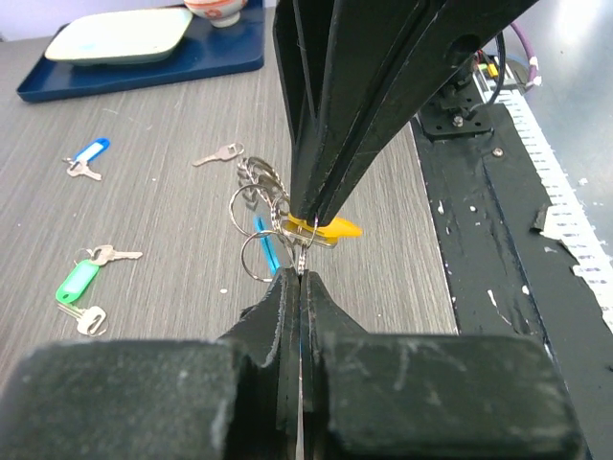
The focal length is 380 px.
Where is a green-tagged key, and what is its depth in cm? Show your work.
Pixel: (79, 278)
Opposite edges: (61, 302), (91, 262)
Size in the image = sqrt((91 - 61)**2 + (302 - 262)**2) = 50 px
Real size ~ 4.3 cm
Depth = focal length * real size / size in the image = 380 * 4.3 / 50 = 32.7 cm
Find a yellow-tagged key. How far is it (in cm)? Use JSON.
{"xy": [339, 229], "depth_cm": 16.5}
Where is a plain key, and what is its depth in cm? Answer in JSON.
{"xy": [228, 152], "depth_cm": 42.7}
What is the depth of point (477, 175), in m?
0.364
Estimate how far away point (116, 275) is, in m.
0.352
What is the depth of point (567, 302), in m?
0.283
